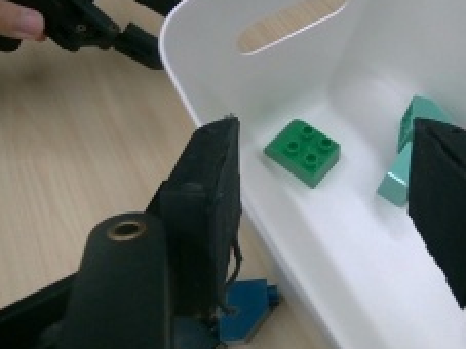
With the gripper camera view in mind, would the green block at (300, 148) be narrower than 2 cm? (yes/no)
No.
Across the image, toward the green block at (300, 148), which way does the teal block at (395, 183) need to go? Left or right?
Left.
In the picture, does the path from the white plastic bin at (452, 31) to the green block at (300, 148) go down or up?
Down.
Measured from the white plastic bin at (452, 31), is the teal block at (395, 183) up or down in the camera frame?
Down.
